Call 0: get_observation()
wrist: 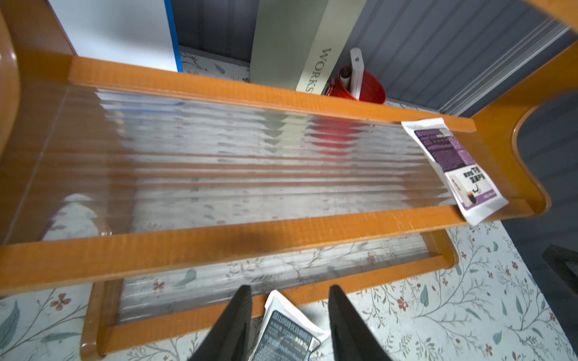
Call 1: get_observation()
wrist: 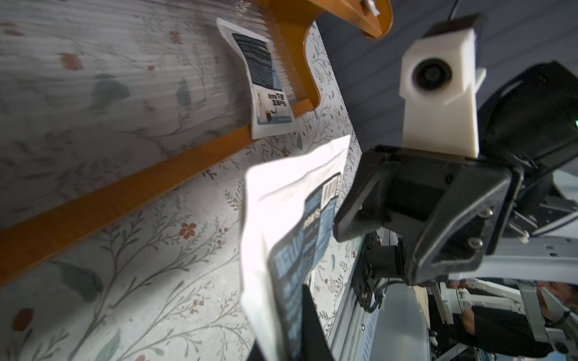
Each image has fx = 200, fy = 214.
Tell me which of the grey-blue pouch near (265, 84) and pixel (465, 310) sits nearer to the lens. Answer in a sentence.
Comparing how far the grey-blue pouch near (265, 84) and pixel (465, 310) are from the camera, the nearer is the grey-blue pouch near (265, 84).
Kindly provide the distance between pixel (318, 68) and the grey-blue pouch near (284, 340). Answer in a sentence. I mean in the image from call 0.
Pixel (318, 68) and the grey-blue pouch near (284, 340) are 28.9 centimetres apart.
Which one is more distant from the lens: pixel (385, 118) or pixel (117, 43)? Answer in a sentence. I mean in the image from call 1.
Of pixel (385, 118) and pixel (117, 43), the camera is farther from pixel (385, 118).
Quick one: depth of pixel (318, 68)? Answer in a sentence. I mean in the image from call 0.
From the lens, pixel (318, 68) is about 24.2 centimetres away.
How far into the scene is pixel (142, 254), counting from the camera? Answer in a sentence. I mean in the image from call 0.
Pixel (142, 254) appears at a camera distance of 10.6 centimetres.
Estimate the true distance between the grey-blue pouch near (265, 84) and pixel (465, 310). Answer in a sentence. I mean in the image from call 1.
The distance from the grey-blue pouch near (265, 84) to pixel (465, 310) is 161.6 centimetres.
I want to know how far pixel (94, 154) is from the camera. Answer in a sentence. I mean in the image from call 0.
The depth at pixel (94, 154) is 12.8 centimetres.
